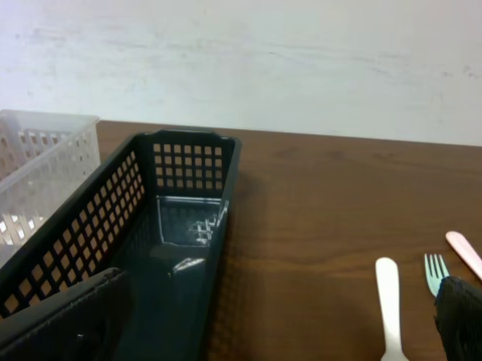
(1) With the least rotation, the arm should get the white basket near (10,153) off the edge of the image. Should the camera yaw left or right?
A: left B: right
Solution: B
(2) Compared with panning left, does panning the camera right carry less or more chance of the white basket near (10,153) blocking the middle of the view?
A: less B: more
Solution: A
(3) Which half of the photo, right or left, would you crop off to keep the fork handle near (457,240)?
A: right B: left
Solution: B
